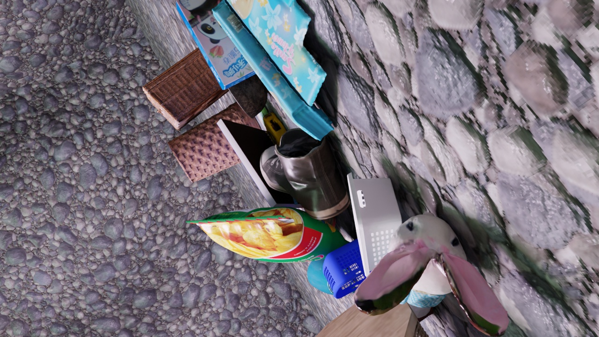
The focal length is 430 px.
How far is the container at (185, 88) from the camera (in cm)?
105.0
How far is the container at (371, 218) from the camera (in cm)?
52.6
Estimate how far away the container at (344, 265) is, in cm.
73.5
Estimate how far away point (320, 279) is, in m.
0.970
